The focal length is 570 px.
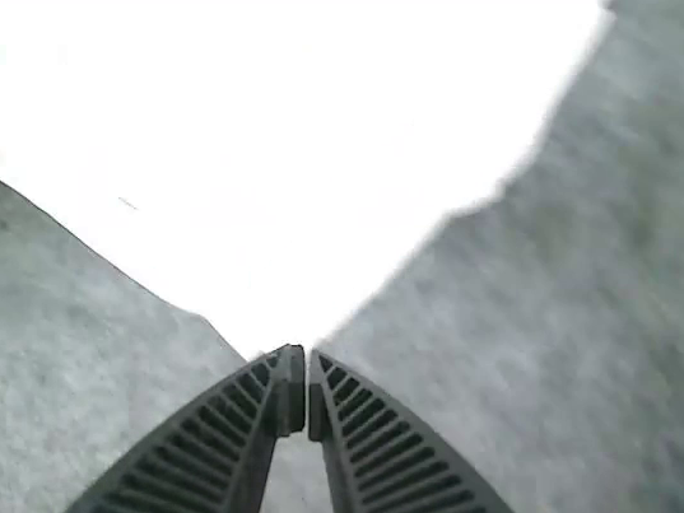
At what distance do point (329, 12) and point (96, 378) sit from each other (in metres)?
0.15

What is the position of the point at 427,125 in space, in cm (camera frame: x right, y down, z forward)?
(2.8, -4.2, 18.6)

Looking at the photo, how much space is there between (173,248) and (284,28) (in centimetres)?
7.8

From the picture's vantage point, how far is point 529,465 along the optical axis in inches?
8.56

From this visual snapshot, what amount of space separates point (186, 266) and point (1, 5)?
96 millimetres

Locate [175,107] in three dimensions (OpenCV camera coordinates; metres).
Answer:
(-0.050, -0.045, 0.175)

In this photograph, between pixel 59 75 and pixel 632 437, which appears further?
pixel 632 437

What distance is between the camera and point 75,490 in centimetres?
21.6

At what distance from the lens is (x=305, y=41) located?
0.18 m

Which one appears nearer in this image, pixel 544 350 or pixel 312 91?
pixel 312 91

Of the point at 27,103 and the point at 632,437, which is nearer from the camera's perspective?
the point at 27,103

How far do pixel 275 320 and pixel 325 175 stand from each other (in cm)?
5.3

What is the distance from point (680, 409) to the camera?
213 millimetres

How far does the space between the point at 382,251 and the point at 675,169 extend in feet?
0.33

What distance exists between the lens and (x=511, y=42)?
18.1 cm

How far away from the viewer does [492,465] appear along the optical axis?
8.55 inches

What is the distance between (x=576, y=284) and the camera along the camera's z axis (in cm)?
20.0

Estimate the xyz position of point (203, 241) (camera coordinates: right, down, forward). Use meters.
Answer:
(-0.045, -0.005, 0.186)

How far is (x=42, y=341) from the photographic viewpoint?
0.20 metres

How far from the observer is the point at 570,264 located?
0.20 meters

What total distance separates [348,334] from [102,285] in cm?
8.6
